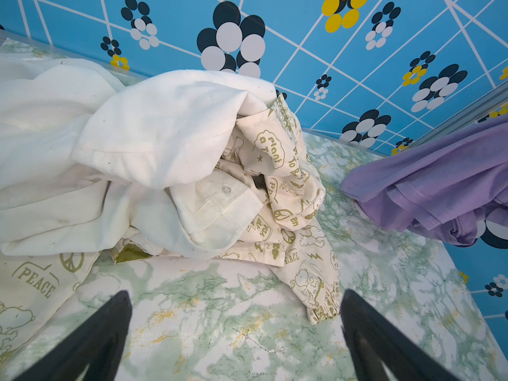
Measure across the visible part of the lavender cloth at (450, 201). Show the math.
Actual span: about 21.2 cm
Edge pixels: (432, 141), (463, 244)
Span in pixels = sqrt((463 - 432)^2 + (244 - 141)^2) = 108 px
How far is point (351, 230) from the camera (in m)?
0.50
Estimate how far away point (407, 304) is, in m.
0.46
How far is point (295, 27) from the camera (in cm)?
44.9
